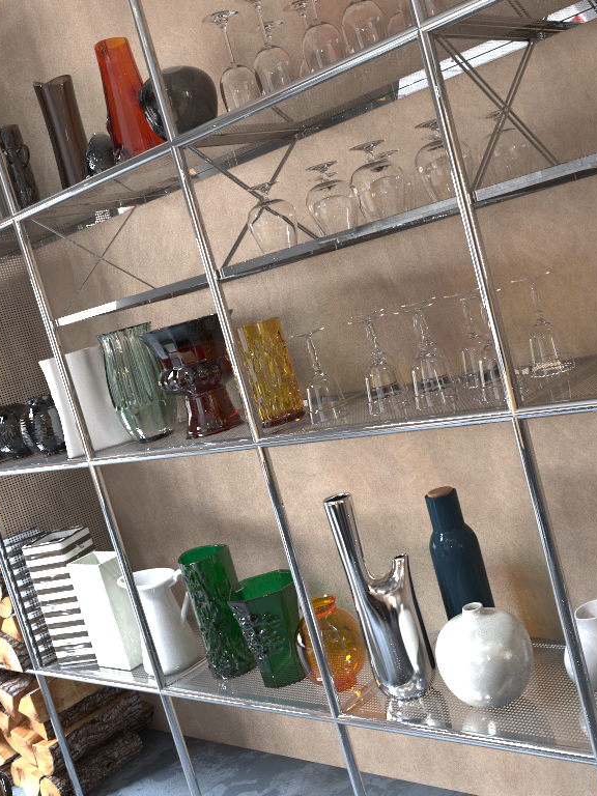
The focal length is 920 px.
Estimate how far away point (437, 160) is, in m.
1.410
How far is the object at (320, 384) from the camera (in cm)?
173.6
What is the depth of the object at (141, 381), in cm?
210.5
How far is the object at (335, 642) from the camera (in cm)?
193.6
